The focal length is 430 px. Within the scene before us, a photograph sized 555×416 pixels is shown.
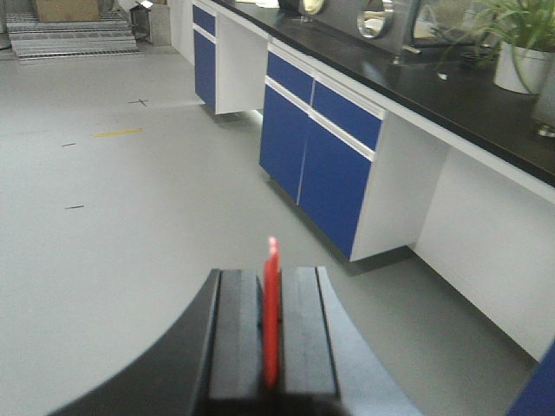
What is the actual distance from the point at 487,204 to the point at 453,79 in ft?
1.369

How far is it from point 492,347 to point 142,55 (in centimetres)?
337.5

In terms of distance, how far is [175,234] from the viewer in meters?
1.729

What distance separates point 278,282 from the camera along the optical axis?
0.101 m

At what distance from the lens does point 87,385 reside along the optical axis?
117.8 cm

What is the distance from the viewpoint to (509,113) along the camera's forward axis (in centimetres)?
108.4

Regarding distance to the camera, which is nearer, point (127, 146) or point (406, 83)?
point (406, 83)

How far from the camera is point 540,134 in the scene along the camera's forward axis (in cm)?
98.4

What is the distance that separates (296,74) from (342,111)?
30.7 centimetres

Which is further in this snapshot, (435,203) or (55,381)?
(435,203)

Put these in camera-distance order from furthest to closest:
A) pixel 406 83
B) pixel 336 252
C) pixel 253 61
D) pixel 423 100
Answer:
pixel 253 61 → pixel 336 252 → pixel 406 83 → pixel 423 100

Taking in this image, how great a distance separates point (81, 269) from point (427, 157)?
1.261m

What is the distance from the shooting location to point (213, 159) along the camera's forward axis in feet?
7.454

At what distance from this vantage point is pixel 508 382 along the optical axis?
129.8 centimetres

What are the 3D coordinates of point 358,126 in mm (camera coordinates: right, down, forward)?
(288, -199, 1368)

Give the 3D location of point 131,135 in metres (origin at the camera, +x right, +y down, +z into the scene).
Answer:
(-0.774, -0.297, 2.419)

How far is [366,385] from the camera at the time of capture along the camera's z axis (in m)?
0.074

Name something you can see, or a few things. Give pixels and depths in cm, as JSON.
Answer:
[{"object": "red spoon", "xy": [271, 325], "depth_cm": 9.0}]
